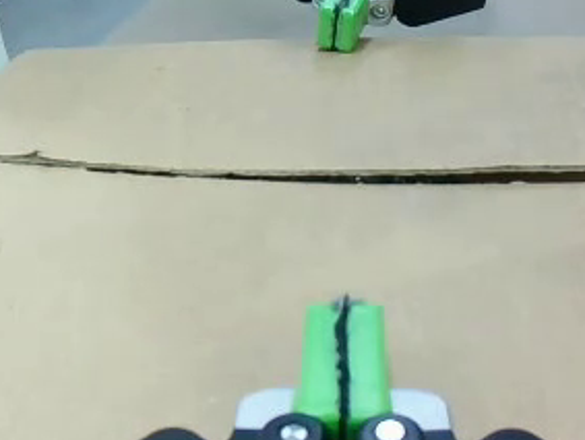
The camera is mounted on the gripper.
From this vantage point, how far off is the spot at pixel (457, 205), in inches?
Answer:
Approx. 8.7 inches.
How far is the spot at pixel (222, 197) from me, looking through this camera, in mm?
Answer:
Approx. 236 millimeters.
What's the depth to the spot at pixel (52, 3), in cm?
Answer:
Approx. 366.3 centimeters.
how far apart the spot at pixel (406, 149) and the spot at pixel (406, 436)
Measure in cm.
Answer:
Approx. 15.0 centimeters.
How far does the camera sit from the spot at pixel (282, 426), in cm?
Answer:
Approx. 11.5 centimeters.
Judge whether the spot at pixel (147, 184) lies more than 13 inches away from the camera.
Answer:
No.
